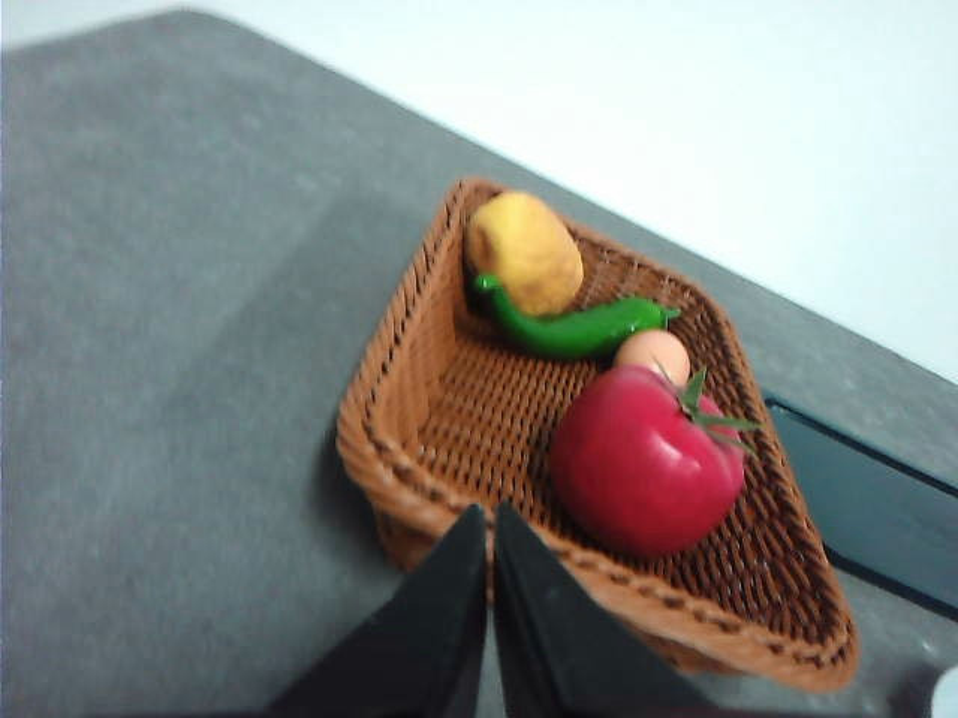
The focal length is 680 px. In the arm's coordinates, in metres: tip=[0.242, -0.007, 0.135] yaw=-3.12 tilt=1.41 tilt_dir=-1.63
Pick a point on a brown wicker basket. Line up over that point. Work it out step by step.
Brown wicker basket: at (451, 415)
Spot straight below the gripper: below the picture
Gap right in the picture ~ 0.026 m
Gap up in the picture ~ 0.172 m
Picture right, in the arm's axes = (cos(yaw), sin(yaw)) = (cos(-3.12), sin(-3.12)) = (-1.000, -0.022)
Picture up, in the arm's axes = (-sin(yaw), cos(yaw)) = (0.022, -1.000)
Move = gap right * picture right + gap up * picture up = 0.026 * (-1.000, -0.022) + 0.172 * (0.022, -1.000) = (-0.022, -0.173) m
New position = tip + move = (0.242, -0.007) + (-0.022, -0.173) = (0.220, -0.180) m
Length of the move = sqrt((-0.022)**2 + (-0.173)**2) = 0.174 m
Lined up before the move (within 0.02 m)? 0.174 >= 0.02, so no
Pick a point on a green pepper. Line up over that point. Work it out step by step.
Green pepper: at (590, 332)
Spot straight below the gripper: below the picture
Gap right in the picture ~ 0.096 m
Gap up in the picture ~ 0.255 m
Picture right, in the arm's axes = (cos(yaw), sin(yaw)) = (cos(-3.12), sin(-3.12)) = (-1.000, -0.022)
Picture up, in the arm's axes = (-sin(yaw), cos(yaw)) = (0.022, -1.000)
Move = gap right * picture right + gap up * picture up = 0.096 * (-1.000, -0.022) + 0.255 * (0.022, -1.000) = (-0.090, -0.257) m
New position = tip + move = (0.242, -0.007) + (-0.090, -0.257) = (0.152, -0.264) m
Length of the move = sqrt((-0.090)**2 + (-0.257)**2) = 0.272 m
Lined up before the move (within 0.02 m)? 0.272 >= 0.02, so no
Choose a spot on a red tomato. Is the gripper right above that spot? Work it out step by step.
Red tomato: at (644, 479)
Spot straight below the gripper: below the picture
Gap right in the picture ~ 0.087 m
Gap up in the picture ~ 0.107 m
Picture right, in the arm's axes = (cos(yaw), sin(yaw)) = (cos(-3.12), sin(-3.12)) = (-1.000, -0.022)
Picture up, in the arm's axes = (-sin(yaw), cos(yaw)) = (0.022, -1.000)
Move = gap right * picture right + gap up * picture up = 0.087 * (-1.000, -0.022) + 0.107 * (0.022, -1.000) = (-0.085, -0.109) m
New position = tip + move = (0.242, -0.007) + (-0.085, -0.109) = (0.157, -0.116) m
Length of the move = sqrt((-0.085)**2 + (-0.109)**2) = 0.138 m
Lined up (within 0.02 m)? 0.138 >= 0.02, so no
